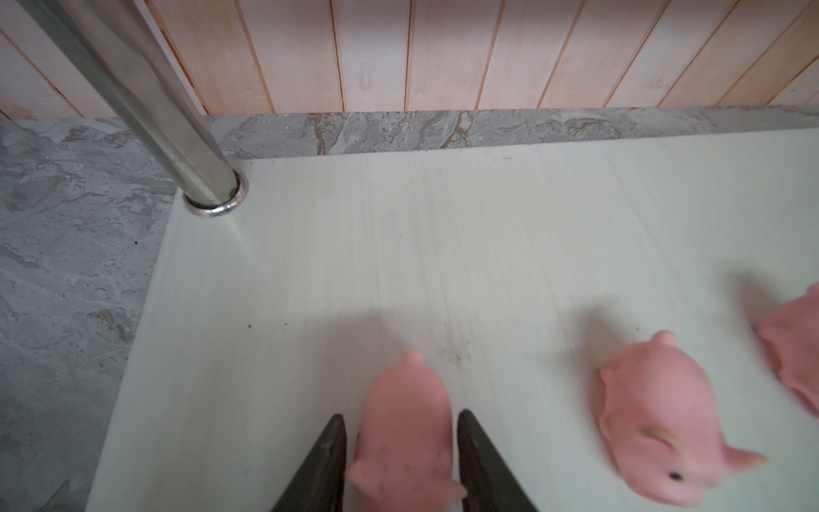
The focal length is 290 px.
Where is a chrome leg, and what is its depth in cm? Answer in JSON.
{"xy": [177, 132], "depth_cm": 11.1}
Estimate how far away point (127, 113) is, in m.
0.098
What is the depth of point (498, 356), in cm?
11.7
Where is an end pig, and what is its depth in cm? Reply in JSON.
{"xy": [406, 434], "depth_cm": 8.3}
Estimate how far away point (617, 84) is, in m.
0.292
